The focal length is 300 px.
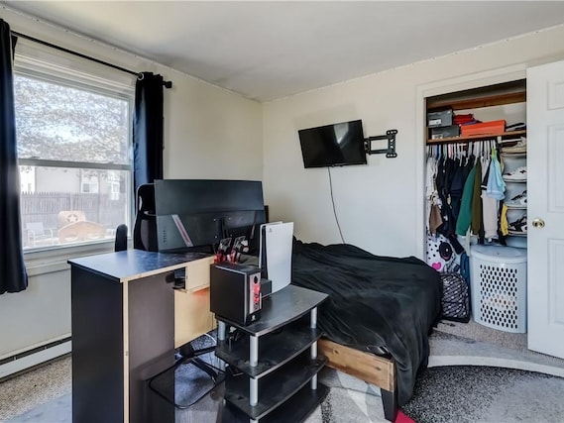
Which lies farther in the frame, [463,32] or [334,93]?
[334,93]

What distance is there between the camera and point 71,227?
7.66ft

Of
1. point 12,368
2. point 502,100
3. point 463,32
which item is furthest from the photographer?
point 502,100

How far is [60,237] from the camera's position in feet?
7.47

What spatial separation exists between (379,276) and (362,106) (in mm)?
1870

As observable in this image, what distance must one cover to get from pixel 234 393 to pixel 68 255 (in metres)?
1.69

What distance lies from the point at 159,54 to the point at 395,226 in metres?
2.78

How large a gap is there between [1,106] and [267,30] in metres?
1.85

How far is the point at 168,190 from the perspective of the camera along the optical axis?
1.48 metres

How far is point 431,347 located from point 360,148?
195 centimetres

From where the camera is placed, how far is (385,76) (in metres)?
3.15

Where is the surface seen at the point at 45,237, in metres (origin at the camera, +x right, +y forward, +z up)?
(-1.76, 2.19, -0.19)

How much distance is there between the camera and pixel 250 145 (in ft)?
13.1

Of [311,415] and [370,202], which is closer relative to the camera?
[311,415]

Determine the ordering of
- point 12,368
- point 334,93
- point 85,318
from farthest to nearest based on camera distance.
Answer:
point 334,93, point 12,368, point 85,318

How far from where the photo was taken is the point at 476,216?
273 cm

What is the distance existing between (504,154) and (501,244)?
0.81 m

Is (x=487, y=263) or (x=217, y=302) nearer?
(x=217, y=302)

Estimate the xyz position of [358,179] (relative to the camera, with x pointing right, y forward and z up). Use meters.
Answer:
(0.83, 3.38, 0.35)

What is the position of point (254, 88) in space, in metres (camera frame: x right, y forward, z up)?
(-0.33, 3.59, 1.46)

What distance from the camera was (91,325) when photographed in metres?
1.32

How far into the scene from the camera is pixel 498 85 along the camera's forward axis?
2786mm

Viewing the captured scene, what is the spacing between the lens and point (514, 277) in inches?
98.4
